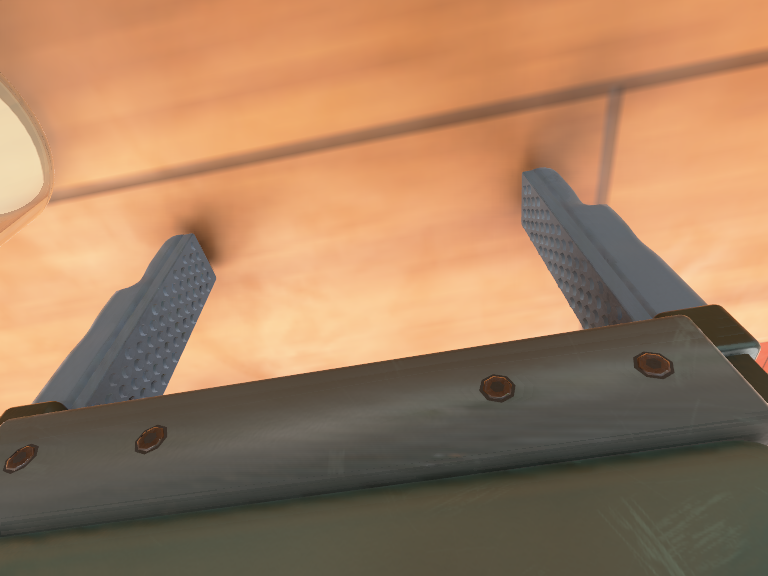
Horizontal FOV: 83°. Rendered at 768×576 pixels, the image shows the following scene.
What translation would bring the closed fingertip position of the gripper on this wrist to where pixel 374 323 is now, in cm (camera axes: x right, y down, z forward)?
(0.5, 3.6, 3.3)

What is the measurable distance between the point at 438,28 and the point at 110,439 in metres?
0.122

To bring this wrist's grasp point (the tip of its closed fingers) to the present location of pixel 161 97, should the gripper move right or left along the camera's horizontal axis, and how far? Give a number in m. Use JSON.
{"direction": "left", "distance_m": 0.057}

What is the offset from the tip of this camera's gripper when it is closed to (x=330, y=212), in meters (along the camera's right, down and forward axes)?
(-0.010, -0.006, 0.001)

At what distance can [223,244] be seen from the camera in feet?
0.520

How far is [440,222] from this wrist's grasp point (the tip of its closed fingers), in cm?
3.0

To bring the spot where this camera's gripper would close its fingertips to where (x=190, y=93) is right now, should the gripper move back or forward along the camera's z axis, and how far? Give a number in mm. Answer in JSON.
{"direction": "back", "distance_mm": 23}

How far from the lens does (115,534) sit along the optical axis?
53 millimetres

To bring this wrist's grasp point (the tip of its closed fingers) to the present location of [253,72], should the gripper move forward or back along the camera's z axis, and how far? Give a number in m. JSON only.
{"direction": "back", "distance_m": 0.026}

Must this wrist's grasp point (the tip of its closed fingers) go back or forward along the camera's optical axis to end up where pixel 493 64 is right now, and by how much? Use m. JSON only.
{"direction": "back", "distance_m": 0.025}

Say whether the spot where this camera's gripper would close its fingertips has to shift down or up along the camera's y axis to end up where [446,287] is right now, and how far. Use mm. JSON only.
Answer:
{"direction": "down", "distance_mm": 21}

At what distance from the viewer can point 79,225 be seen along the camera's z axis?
0.498 ft

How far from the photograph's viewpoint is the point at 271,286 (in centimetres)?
17.1

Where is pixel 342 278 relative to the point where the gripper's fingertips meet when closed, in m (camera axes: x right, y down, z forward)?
(-0.007, 0.017, 0.018)

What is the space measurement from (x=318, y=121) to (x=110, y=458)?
0.347 ft

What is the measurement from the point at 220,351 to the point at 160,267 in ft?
0.220

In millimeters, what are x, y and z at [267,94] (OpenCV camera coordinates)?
(-34, -57, 129)

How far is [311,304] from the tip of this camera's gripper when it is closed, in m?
0.043

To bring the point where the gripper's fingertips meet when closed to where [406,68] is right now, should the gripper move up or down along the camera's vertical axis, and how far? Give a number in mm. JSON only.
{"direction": "up", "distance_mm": 43}

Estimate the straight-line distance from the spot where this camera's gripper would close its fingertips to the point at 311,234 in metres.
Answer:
0.019
